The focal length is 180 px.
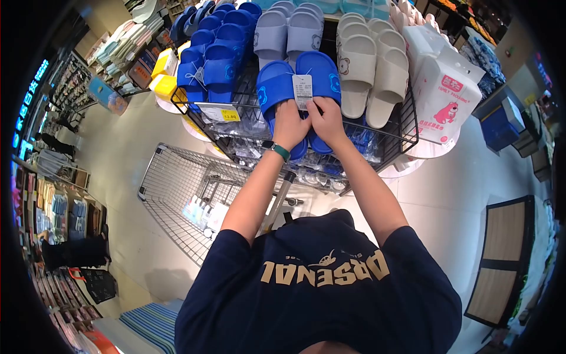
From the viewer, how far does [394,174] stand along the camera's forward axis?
77.6cm

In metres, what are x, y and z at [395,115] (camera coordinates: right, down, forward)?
(0.378, -0.226, 0.546)

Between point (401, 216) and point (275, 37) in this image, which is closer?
point (401, 216)

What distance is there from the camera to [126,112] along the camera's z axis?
5.461 feet

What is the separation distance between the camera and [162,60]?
0.573 m

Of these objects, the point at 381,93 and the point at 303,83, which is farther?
the point at 381,93

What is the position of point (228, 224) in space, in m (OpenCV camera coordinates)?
(-0.129, 0.097, 0.354)

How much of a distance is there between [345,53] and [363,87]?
0.372 ft

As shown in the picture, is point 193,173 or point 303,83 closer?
point 303,83

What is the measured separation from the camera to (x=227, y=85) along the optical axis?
474mm

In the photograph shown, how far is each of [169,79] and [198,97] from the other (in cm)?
21.3

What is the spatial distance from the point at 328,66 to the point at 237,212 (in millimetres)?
401

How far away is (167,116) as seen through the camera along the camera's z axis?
150.2cm

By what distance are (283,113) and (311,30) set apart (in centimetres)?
30.3

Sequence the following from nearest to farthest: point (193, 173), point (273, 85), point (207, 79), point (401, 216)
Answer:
point (401, 216), point (273, 85), point (207, 79), point (193, 173)

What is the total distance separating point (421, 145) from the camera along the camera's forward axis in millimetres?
511

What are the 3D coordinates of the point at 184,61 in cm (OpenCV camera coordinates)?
(-34.8, -38.4, 42.7)

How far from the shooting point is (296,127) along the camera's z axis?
0.390 m

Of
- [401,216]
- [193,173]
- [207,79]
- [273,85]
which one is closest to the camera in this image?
[401,216]

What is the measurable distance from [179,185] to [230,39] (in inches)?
37.69

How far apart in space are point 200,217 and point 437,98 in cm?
123.5

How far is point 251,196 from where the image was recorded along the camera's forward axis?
36.3cm

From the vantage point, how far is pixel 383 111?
0.485 meters
